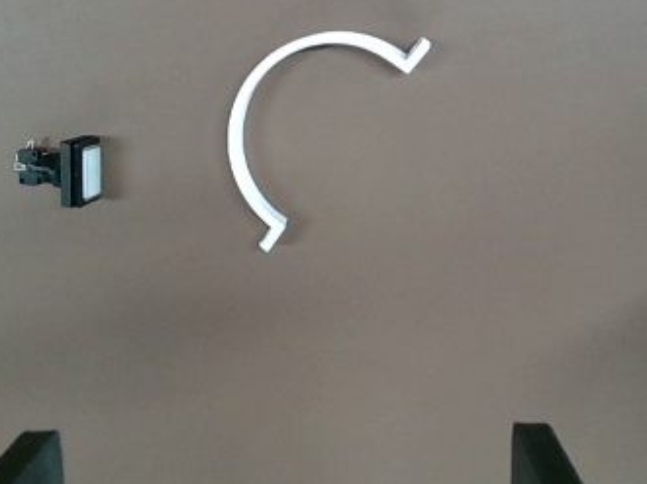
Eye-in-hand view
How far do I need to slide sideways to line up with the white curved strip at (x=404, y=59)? 5.7 centimeters right
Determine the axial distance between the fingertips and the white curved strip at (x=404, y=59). approx. 40.1 centimeters
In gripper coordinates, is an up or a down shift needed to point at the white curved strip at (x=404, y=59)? up
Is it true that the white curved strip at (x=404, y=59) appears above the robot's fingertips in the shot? yes
